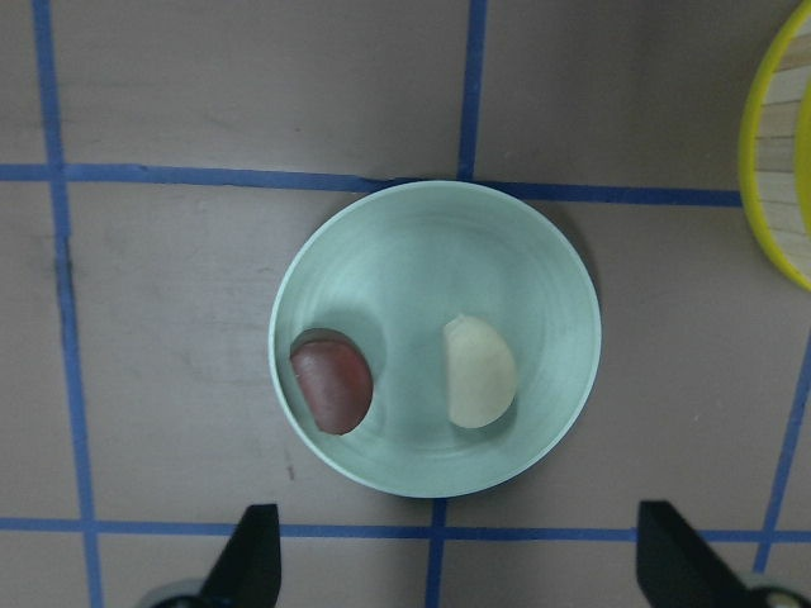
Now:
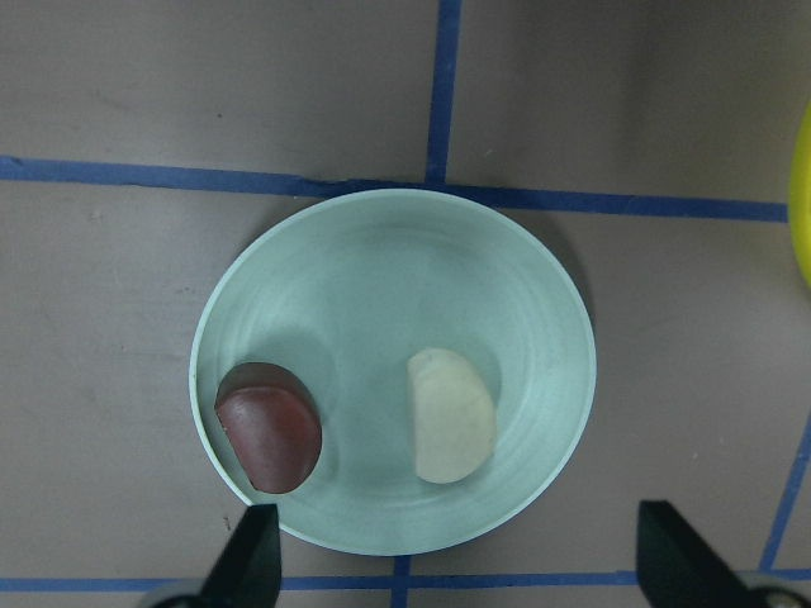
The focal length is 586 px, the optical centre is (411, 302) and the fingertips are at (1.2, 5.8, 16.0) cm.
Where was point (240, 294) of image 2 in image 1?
[309, 270]
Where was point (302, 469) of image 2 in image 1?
[357, 413]
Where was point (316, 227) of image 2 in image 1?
[369, 215]
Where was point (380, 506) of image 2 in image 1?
[420, 457]
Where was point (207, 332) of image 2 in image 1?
[284, 299]
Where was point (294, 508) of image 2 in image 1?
[348, 455]
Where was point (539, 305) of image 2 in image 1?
[552, 279]
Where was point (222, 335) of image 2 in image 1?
[294, 304]
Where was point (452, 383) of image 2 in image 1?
[479, 339]
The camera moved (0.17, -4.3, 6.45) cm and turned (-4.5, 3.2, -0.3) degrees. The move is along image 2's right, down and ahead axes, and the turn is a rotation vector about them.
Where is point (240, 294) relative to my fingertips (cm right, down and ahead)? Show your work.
In image 1: (309, 270)
Lens distortion: small
With the camera's turn undone = (309, 270) rotated by (4.5, -3.2, 0.3) degrees = (274, 222)
Parallax in y = 222 - 294 = -72 px
Pixels from centre = 222 - 302 = -80 px
Depth = (focal length * move down - pixels from centre * move ahead) / parallax = (586 * (-4.3) - (-80) * 6.45) / (-72) = (-2519.8 - (-516)) / (-72) = -2003.8 / (-72) = 27.8 cm
Right of the camera = (x - centre x) * depth / focal length = (240 - 411) * 27.8 / 586 = -8.1 cm
Down from the camera = (y - centre y) * depth / focal length = (294 - 302) * 27.8 / 586 = -0.4 cm
Offset = (right, down, depth) - fingertips = (-8.1, -0.4, 27.8) - (1.2, 5.8, 16.0) = (-9.3, -6.2, 11.8) cm
Between the fingers? no
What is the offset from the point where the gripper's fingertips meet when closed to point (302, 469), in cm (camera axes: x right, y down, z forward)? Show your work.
In image 1: (357, 413)
Lens distortion: small
With the camera's turn undone = (357, 413) rotated by (4.5, -3.2, 0.3) degrees = (324, 366)
Parallax in y = 366 - 469 = -103 px
Pixels from centre = 366 - 302 = 64 px
Depth = (focal length * move down - pixels from centre * move ahead) / parallax = (586 * (-4.3) - 64 * 6.45) / (-103) = (-2519.8 - 412.8) / (-103) = -2932.6 / (-103) = 28.5 cm
Right of the camera = (x - centre x) * depth / focal length = (302 - 411) * 28.5 / 586 = -5.3 cm
Down from the camera = (y - centre y) * depth / focal length = (469 - 302) * 28.5 / 586 = 8.1 cm
Offset = (right, down, depth) - fingertips = (-5.3, 8.1, 28.5) - (1.2, 5.8, 16.0) = (-6.5, 2.3, 12.5) cm
Between the fingers? no
